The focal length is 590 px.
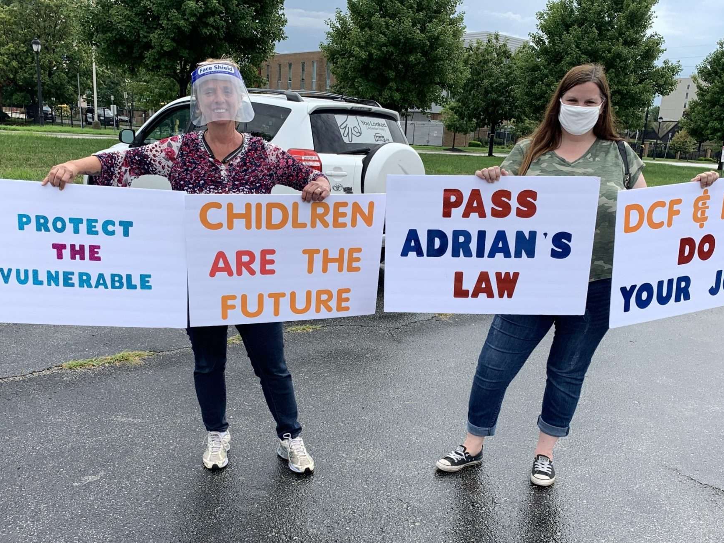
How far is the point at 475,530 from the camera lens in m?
2.51

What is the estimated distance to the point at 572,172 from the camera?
8.51 feet

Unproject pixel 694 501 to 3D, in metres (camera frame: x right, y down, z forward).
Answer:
(1.57, 1.09, 2.77)

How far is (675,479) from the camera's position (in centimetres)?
295

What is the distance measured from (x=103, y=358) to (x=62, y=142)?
18864mm

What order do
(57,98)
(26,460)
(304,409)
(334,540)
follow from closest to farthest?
1. (334,540)
2. (26,460)
3. (304,409)
4. (57,98)

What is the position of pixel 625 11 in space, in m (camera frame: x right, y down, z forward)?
(10.56, -10.43, 23.51)

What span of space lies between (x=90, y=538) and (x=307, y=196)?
162cm

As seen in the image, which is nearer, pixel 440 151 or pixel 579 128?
pixel 579 128

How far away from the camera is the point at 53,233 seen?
2508 millimetres

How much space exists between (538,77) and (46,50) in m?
39.8

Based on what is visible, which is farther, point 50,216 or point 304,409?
point 304,409

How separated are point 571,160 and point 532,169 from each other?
0.57 feet

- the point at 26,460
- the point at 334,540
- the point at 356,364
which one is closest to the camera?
the point at 334,540

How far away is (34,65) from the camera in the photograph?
4648cm

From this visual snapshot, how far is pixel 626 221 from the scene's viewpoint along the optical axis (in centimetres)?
262

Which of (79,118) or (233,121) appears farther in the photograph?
(79,118)

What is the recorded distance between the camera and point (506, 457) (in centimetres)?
310

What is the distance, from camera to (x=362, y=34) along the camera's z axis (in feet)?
65.7

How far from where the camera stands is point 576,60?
23.7 meters

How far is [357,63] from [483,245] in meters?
19.0

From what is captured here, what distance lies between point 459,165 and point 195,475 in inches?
841

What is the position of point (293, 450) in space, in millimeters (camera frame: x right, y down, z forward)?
(-331, 870, 2868)
